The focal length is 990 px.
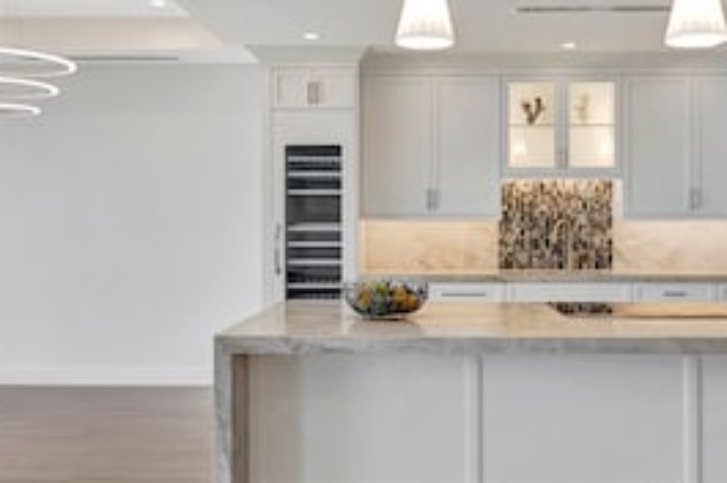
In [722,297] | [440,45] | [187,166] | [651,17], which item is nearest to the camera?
[440,45]

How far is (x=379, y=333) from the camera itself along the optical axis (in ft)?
10.5

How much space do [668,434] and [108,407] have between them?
14.6ft

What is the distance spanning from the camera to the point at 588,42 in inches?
243

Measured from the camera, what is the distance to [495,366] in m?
3.41

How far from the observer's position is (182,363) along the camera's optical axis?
7698 millimetres

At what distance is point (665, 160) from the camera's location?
6.69 m

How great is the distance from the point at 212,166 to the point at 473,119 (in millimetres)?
2129

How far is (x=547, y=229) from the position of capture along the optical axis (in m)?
7.13

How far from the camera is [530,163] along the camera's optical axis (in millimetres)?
6765

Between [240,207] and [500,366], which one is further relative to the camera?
[240,207]

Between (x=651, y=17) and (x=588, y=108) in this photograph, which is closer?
(x=651, y=17)

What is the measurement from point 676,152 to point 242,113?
3242 mm

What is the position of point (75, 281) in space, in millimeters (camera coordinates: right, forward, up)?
(-2194, 7745, -298)

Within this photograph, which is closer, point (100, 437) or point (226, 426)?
point (226, 426)

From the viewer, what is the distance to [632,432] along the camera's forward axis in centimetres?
339

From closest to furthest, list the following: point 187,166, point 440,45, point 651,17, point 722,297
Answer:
point 440,45
point 651,17
point 722,297
point 187,166

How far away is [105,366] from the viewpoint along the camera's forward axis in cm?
772

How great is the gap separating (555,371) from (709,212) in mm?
3729

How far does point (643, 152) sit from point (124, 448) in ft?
12.6

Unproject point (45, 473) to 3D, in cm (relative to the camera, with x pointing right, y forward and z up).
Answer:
(-158, 510, -116)

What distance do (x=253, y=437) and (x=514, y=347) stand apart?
101 centimetres

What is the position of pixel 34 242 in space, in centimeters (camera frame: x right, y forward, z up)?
(-251, 775, 0)
